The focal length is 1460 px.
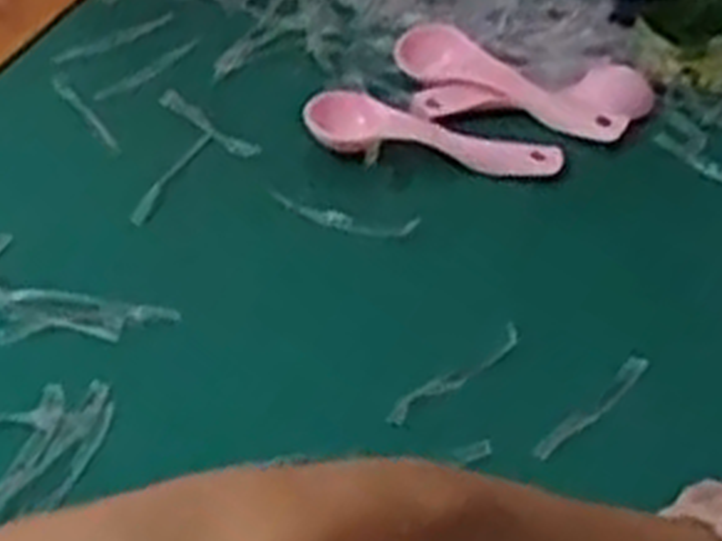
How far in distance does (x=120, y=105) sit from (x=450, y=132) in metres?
0.147

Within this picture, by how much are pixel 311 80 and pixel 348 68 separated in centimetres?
1.9

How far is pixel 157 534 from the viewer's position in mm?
256

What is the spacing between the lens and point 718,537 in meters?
0.337

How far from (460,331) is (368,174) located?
0.260 ft

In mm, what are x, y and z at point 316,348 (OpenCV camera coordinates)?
(-20, 35, 648)

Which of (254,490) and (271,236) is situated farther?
(271,236)

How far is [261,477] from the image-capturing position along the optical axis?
10.91 inches

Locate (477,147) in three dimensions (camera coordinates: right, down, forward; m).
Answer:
(0.051, -0.054, 0.641)

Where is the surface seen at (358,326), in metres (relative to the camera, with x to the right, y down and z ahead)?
(-0.001, 0.024, 0.629)

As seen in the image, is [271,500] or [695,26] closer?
[271,500]

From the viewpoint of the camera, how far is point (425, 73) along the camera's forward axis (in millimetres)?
687

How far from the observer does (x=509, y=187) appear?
624 millimetres

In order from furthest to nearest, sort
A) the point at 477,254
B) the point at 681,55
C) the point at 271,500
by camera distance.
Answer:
the point at 681,55 → the point at 477,254 → the point at 271,500

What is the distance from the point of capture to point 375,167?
0.631 m

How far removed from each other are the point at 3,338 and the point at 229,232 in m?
0.128

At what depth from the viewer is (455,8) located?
731 mm

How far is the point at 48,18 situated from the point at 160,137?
112 millimetres

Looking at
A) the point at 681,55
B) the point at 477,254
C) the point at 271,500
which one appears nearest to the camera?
the point at 271,500

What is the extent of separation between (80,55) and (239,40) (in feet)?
0.252

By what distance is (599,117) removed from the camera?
653mm

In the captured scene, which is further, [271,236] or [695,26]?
[695,26]

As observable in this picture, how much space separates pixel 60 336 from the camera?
53.8 cm
